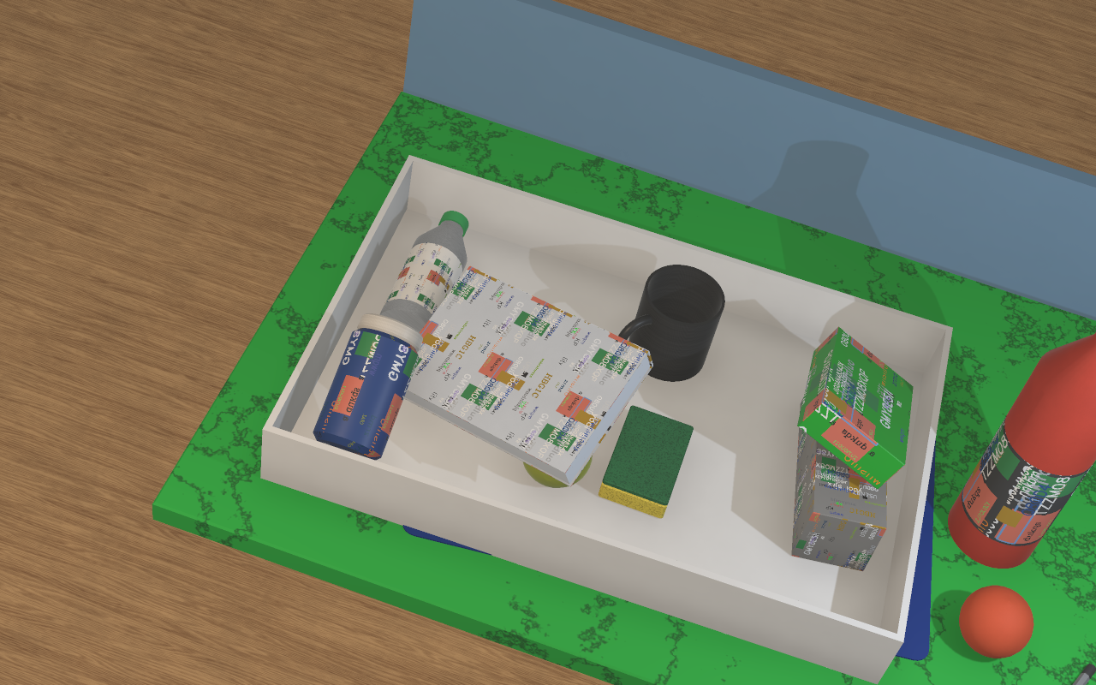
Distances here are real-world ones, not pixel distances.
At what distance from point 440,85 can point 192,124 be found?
107.6 centimetres

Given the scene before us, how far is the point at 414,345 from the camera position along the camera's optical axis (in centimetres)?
151.1

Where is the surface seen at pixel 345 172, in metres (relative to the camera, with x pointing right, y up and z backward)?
(-0.359, 0.301, -2.867)

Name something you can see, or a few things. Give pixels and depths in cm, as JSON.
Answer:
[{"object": "jar", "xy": [369, 386], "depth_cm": 147.9}, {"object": "mug", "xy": [670, 336], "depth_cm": 162.1}]

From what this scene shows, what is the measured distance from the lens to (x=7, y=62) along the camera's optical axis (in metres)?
2.915

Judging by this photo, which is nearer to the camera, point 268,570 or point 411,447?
point 411,447

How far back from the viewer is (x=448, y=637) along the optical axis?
228.7 cm

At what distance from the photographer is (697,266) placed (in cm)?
171.5

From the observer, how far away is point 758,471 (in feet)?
5.287

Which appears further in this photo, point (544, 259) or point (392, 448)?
point (544, 259)

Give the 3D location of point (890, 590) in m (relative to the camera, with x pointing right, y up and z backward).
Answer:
(0.322, -0.233, -1.523)

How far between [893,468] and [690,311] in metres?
0.306

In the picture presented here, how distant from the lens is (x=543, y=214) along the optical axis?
1.724 meters

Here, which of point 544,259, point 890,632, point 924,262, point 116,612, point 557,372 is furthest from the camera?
point 116,612

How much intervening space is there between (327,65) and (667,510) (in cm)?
171.9

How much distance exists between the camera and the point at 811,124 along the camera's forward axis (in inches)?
71.54

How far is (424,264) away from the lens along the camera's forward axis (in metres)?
1.642

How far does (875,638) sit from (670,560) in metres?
0.193
